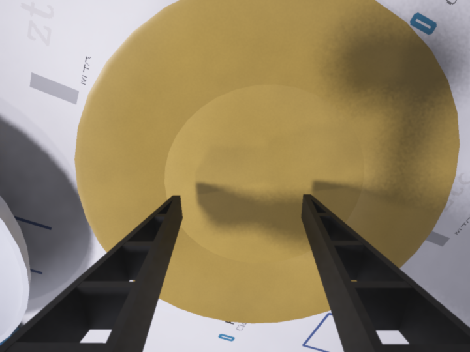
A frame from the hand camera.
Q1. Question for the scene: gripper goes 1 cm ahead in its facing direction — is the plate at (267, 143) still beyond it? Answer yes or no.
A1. Yes

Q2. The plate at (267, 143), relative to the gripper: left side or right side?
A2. Right

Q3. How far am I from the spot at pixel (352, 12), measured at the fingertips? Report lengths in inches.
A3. About 3.8 in

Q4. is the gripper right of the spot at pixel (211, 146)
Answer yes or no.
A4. Yes

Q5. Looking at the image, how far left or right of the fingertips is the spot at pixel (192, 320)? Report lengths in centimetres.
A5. Left by 3.5 cm

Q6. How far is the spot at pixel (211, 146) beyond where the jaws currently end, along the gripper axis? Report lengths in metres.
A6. About 0.021 m

